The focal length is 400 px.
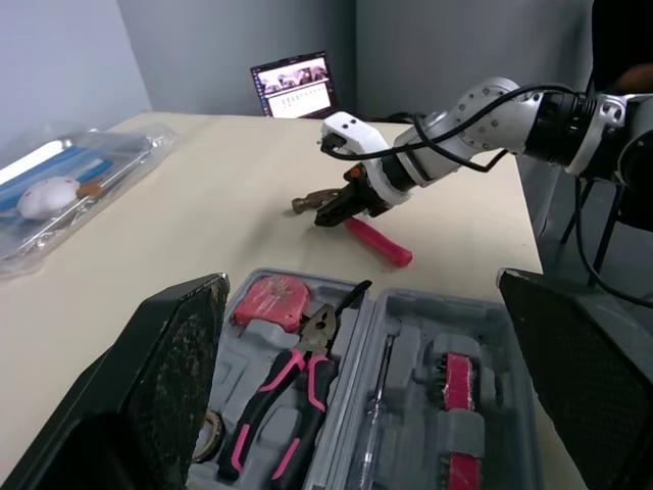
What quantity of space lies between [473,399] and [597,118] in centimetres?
22.8

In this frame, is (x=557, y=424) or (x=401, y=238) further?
(x=401, y=238)

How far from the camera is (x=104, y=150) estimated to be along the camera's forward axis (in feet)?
2.08

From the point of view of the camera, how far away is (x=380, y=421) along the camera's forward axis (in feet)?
0.86

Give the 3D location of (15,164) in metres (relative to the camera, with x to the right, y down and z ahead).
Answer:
(-0.429, -0.110, 0.547)

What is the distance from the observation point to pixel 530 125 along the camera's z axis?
0.32m

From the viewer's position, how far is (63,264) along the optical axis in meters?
0.44

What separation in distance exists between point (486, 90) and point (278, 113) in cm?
88.8

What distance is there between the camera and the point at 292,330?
0.33 meters

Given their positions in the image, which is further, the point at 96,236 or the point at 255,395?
the point at 96,236

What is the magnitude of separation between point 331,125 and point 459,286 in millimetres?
199

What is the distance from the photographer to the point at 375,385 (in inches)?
11.15

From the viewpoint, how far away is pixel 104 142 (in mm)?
647

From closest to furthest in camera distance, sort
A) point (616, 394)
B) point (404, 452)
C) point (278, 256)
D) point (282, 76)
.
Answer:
point (616, 394)
point (404, 452)
point (278, 256)
point (282, 76)

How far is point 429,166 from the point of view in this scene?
373 mm

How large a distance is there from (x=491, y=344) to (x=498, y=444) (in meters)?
0.08

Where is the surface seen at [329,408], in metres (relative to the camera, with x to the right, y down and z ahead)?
(0.001, 0.108, 0.265)

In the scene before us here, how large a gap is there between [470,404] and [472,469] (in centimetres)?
4.2

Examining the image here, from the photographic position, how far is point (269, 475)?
0.765ft

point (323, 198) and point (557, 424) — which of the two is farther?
point (323, 198)

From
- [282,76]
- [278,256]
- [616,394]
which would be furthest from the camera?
[282,76]

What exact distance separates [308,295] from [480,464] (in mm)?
184

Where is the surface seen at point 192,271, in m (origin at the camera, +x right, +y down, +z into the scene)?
(-0.139, 0.027, 0.413)
